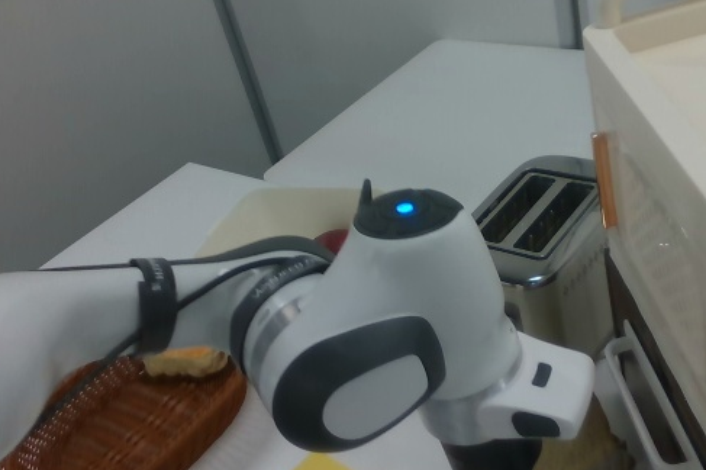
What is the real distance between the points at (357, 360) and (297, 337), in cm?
4.0
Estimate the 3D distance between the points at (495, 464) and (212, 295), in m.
0.235
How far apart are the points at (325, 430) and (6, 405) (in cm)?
17.9
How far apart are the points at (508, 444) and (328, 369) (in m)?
0.175
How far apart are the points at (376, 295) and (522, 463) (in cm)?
19.9
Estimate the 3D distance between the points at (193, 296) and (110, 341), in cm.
6.0
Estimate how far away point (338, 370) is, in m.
0.523
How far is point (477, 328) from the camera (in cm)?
56.7
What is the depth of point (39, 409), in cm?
48.3
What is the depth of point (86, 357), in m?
0.561
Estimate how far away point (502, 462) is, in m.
0.635
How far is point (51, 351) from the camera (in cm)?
48.7
